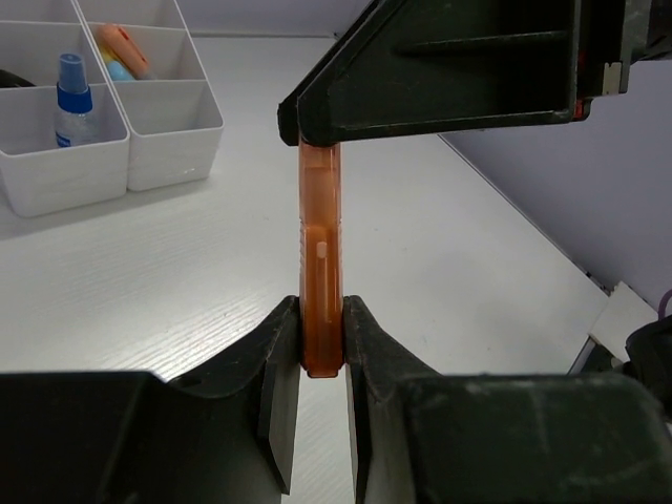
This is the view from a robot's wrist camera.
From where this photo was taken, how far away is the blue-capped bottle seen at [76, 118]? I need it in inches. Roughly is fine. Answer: 12 in from the camera.
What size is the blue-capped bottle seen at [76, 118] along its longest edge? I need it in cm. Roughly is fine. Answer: I'd say 7 cm.
